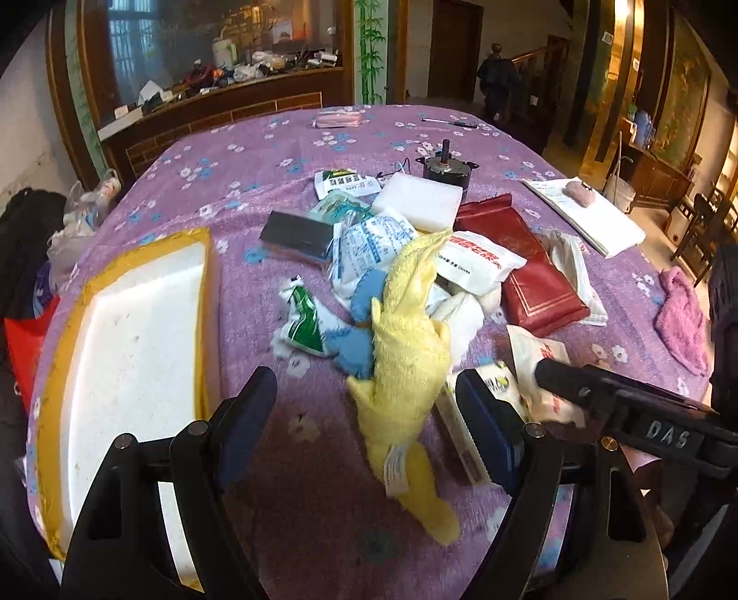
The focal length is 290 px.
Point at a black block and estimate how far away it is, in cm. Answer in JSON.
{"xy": [297, 235], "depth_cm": 24.3}
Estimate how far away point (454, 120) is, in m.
0.592
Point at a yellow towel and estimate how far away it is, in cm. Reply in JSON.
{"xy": [406, 350], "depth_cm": 13.6}
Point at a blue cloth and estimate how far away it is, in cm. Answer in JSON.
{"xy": [355, 350], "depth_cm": 17.0}
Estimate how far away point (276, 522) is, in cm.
12.4
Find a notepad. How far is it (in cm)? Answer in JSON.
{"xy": [586, 216], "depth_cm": 31.9}
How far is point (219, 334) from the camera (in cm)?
20.1
